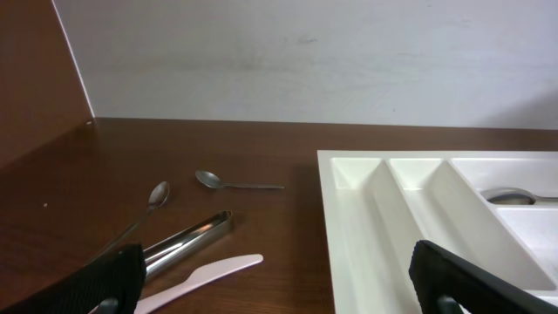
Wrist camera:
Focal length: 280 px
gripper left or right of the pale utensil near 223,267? right
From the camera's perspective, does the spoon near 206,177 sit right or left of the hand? left
